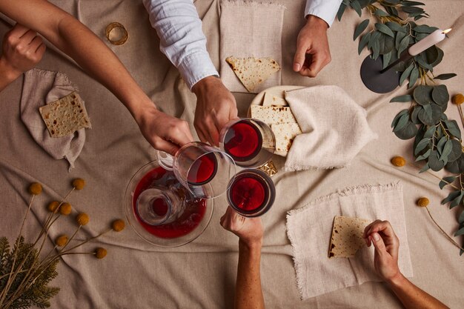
Between the square matzah piece @ (x=65, y=115) and the round wine glass @ (x=200, y=169), which is nearer the lens?
Answer:
The round wine glass.
Between point (x=215, y=170) and the linen napkin @ (x=319, y=233), which is nearer the lens?
Answer:
Point (x=215, y=170).
Let me know whether the white cuff @ (x=196, y=68) is farther from the camera than 0.6 meters.
Answer:
Yes.
how far away is the white candle from the camera in this shot
Answer:
1.18 meters.
distance the linen napkin @ (x=319, y=233) and the white candle @ (x=428, y=41)
Answer:
0.47 meters.
What is the distance between the camera and the matzah cracker @ (x=253, y=70)?
Answer:
1.30 meters.
I'd like the distance from the camera to point (x=32, y=124).
Answer:
1.28 meters.
What distance separates point (x=400, y=92) from the camera?
Answer:
1.35 meters.
